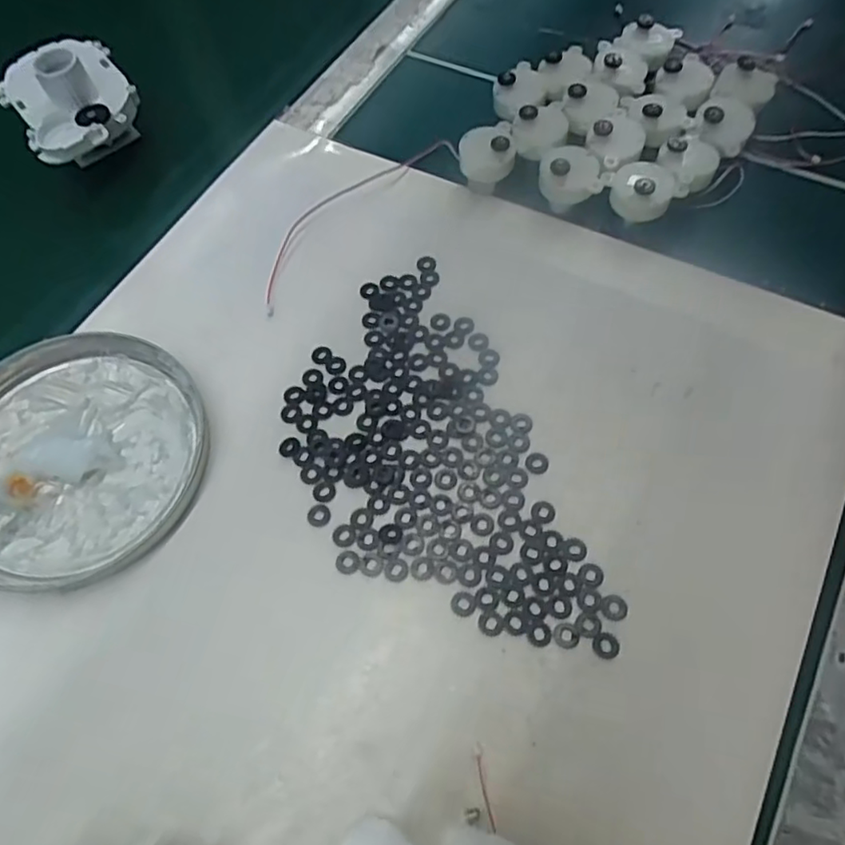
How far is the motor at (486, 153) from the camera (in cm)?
35.2
